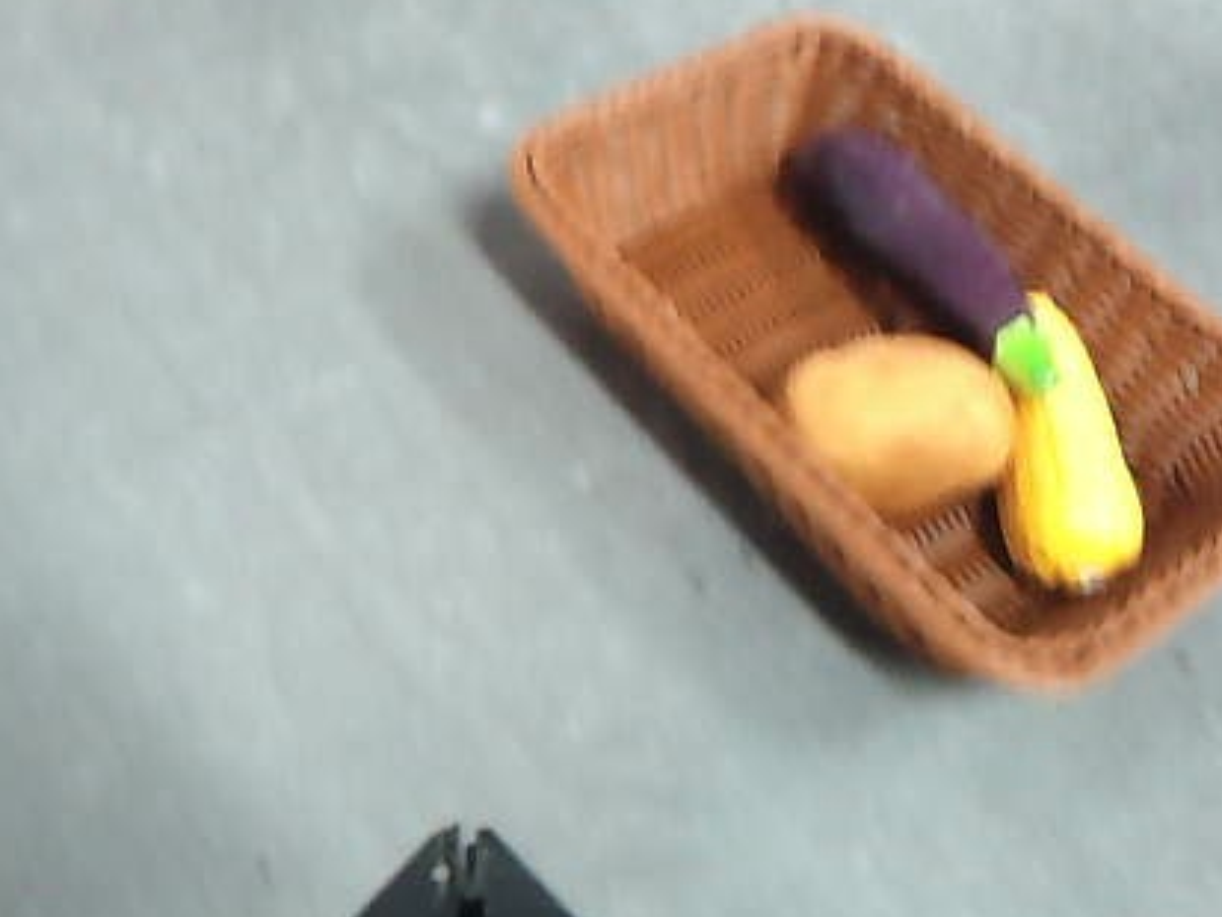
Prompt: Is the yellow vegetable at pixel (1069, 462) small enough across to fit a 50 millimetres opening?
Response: yes

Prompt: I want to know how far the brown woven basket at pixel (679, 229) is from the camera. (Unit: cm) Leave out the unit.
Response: 60

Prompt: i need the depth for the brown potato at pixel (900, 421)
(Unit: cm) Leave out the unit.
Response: 48

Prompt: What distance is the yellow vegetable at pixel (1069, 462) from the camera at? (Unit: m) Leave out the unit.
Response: 0.49

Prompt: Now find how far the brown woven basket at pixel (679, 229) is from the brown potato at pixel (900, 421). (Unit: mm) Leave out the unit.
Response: 167

